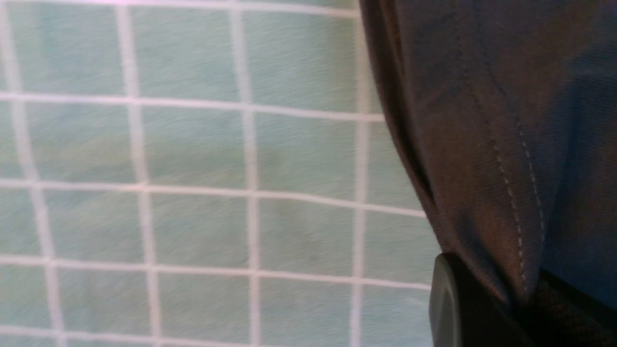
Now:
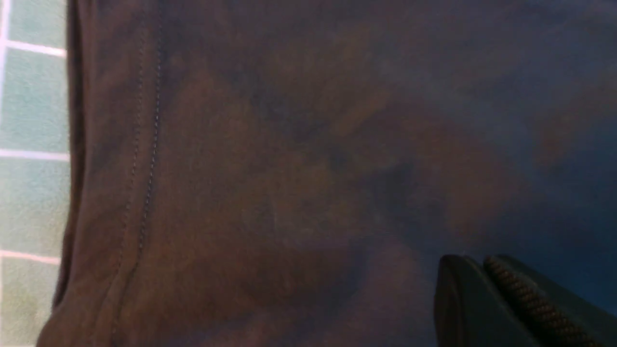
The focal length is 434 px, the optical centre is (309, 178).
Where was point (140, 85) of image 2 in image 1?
out of view
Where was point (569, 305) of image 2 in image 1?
on the gripper
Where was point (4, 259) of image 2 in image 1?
[247, 118]
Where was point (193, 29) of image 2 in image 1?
out of view
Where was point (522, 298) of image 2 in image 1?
on the gripper
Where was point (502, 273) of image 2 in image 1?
on the gripper
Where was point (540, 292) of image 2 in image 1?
on the gripper
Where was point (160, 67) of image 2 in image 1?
out of view
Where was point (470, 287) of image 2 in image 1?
on the gripper
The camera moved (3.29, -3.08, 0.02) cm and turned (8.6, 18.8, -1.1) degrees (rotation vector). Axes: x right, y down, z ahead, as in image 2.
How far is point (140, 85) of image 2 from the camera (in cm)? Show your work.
Same point in image 1: out of view, so can't triangulate
Depth ≈ 17.2 cm
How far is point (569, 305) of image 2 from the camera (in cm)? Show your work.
Same point in image 1: it moves with the camera, so can't triangulate
Depth ≈ 9.3 cm
